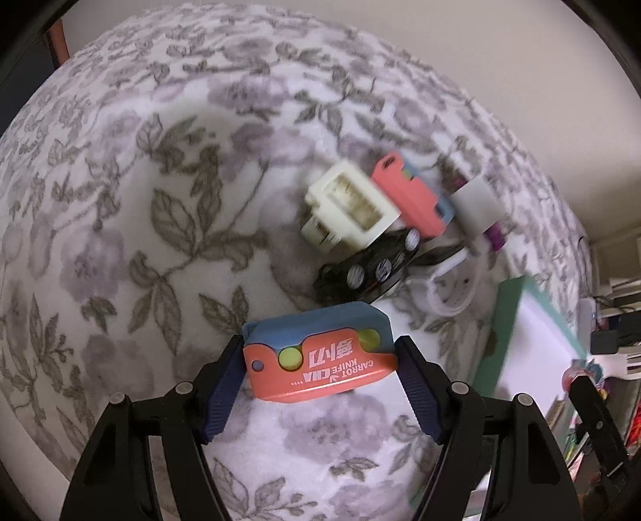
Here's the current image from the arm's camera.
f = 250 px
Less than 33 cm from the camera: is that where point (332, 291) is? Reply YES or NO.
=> YES
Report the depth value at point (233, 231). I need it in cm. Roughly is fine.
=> 15 cm
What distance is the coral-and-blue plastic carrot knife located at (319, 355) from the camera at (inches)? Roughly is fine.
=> 4 in
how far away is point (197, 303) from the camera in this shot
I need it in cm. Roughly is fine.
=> 13 cm
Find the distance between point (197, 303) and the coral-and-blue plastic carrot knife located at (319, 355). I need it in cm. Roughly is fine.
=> 8 cm
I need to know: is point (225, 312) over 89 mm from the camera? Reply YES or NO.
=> YES
